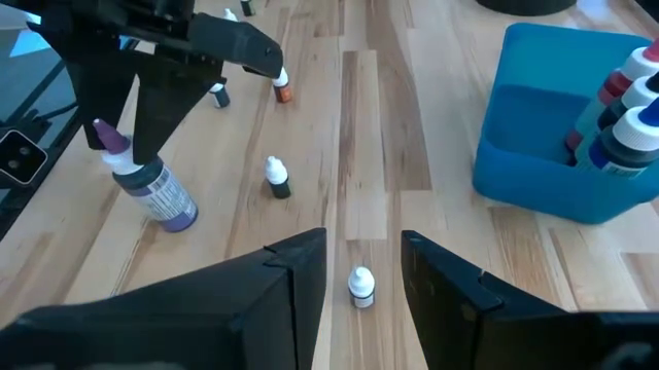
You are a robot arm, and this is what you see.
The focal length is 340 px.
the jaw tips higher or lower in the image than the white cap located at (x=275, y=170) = lower
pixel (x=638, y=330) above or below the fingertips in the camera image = below
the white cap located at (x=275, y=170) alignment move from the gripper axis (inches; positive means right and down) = (-2.5, 1.2)
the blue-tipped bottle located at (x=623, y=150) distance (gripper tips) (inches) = 8.2
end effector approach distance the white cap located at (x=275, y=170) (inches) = 7.0
